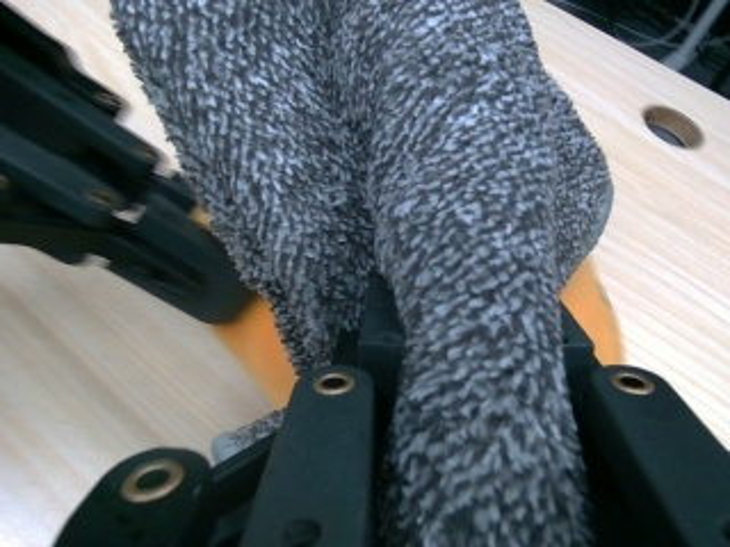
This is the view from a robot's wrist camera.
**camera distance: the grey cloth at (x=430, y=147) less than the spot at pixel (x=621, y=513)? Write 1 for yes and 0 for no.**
0

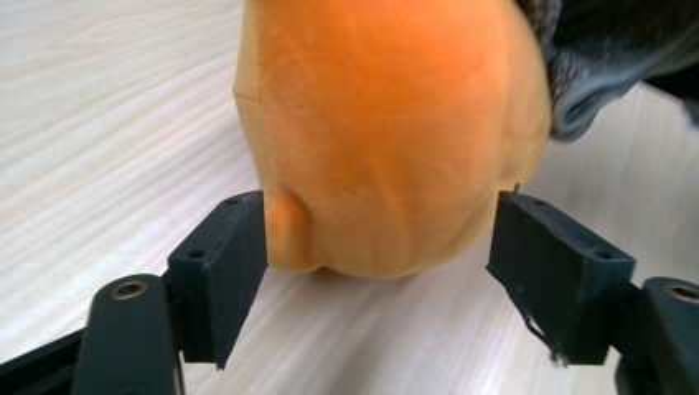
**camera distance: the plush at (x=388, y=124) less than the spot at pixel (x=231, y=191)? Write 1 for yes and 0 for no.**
1

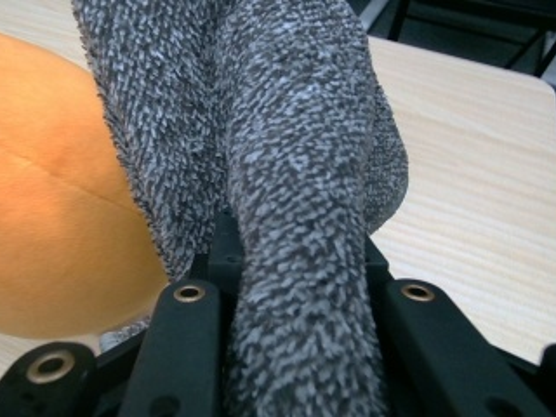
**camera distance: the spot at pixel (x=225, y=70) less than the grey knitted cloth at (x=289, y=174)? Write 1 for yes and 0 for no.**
0

